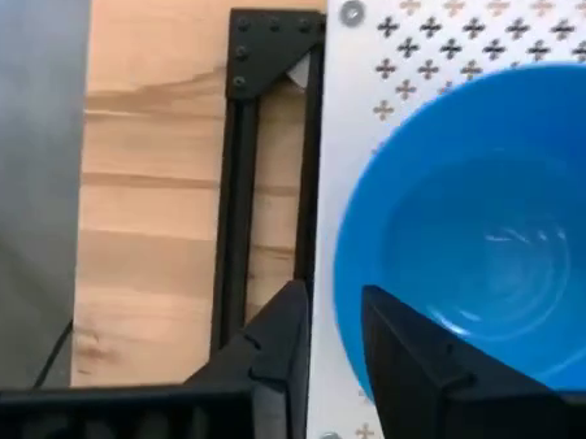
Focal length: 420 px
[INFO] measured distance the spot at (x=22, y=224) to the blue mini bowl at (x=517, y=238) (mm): 1376
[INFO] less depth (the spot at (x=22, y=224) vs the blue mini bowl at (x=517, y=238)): blue mini bowl at (x=517, y=238)
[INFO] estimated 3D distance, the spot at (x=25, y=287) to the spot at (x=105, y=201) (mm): 1130
